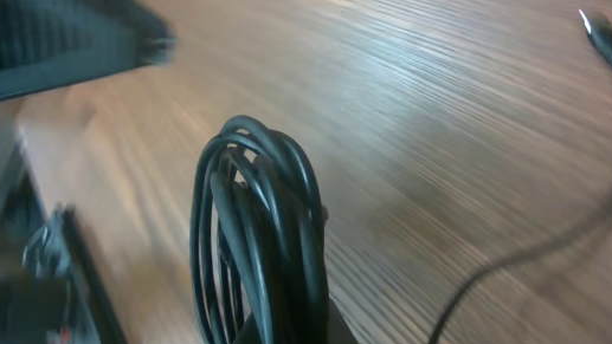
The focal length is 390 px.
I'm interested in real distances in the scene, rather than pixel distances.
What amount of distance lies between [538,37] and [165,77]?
357 mm

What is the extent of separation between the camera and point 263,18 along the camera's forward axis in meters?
0.34

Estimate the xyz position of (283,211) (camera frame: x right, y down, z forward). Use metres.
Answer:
(-0.005, 0.008, 0.081)

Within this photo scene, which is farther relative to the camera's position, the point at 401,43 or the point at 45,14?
the point at 401,43

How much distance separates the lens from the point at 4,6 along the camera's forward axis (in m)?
0.12

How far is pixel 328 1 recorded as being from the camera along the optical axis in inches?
11.63

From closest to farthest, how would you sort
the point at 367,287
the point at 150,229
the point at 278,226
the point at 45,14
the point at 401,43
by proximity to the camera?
the point at 278,226, the point at 45,14, the point at 367,287, the point at 401,43, the point at 150,229

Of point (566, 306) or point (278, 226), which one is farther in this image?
point (566, 306)

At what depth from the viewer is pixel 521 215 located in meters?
0.19

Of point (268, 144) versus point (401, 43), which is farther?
point (401, 43)

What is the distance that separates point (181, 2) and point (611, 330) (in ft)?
1.53

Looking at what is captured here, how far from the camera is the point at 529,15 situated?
20.4 cm

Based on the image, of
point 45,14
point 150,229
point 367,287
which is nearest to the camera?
point 45,14

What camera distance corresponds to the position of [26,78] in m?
0.12

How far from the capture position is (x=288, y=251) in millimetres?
77

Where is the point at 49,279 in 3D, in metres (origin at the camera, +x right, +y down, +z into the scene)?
(-0.272, 0.114, 0.398)

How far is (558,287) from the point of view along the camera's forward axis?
17.3 centimetres

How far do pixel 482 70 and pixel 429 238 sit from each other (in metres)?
0.10

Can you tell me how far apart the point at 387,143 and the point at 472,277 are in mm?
91

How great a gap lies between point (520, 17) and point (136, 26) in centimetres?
19.3

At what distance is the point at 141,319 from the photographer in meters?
0.36

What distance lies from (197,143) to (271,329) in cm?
31.2

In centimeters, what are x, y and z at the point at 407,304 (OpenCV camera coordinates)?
(5.6, 7.3, 21.2)
